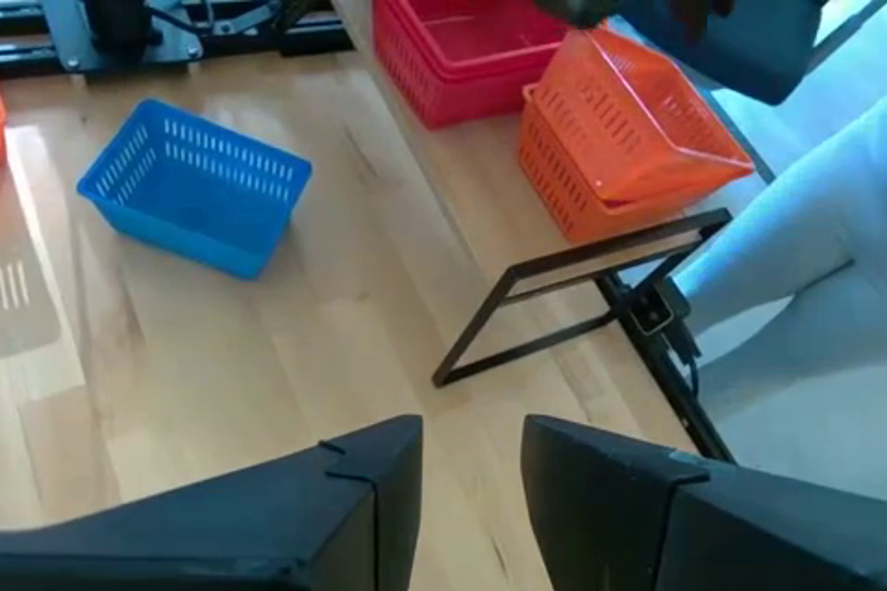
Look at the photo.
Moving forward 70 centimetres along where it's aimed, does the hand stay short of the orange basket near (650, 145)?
No

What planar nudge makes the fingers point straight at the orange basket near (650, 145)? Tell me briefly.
Move 12.5 centimetres right and 4.5 centimetres up.

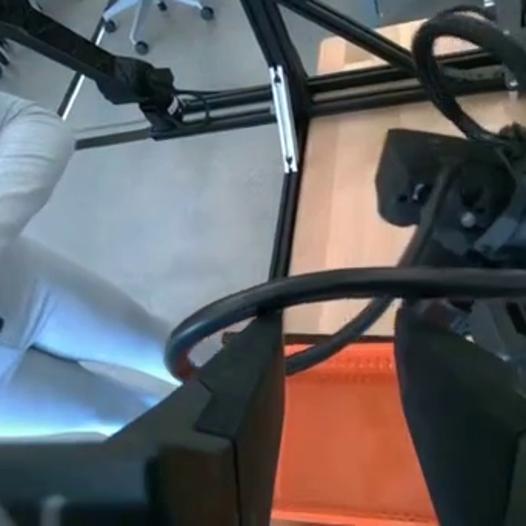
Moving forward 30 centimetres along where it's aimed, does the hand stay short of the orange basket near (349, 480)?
No

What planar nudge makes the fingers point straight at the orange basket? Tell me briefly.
Move 3.0 centimetres right and 22.8 centimetres down.

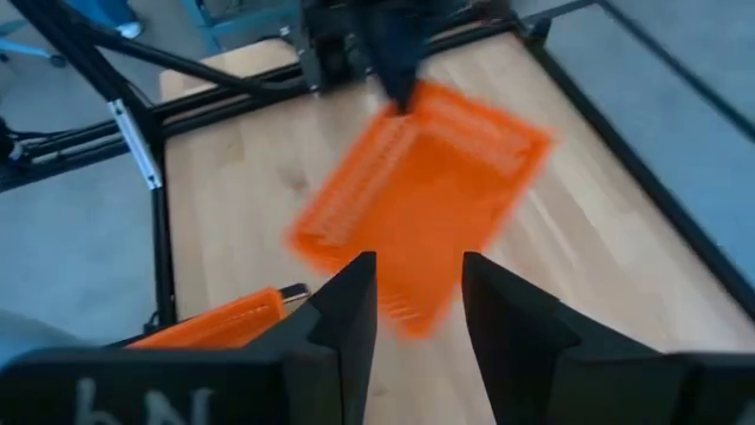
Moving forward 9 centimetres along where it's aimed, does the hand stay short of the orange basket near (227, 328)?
Yes

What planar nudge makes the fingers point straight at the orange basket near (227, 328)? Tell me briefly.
Move 14.3 centimetres left and 15.8 centimetres down.

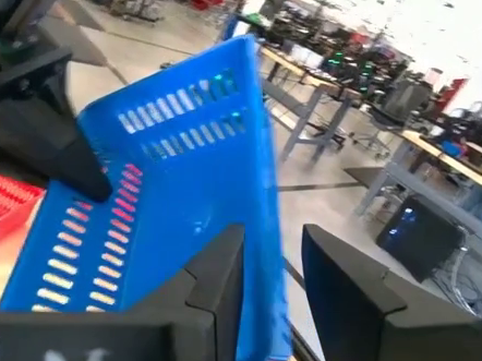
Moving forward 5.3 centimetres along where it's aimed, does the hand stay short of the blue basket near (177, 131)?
Yes

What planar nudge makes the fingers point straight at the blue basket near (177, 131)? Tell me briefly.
Move 4.9 centimetres left and 0.7 centimetres up.

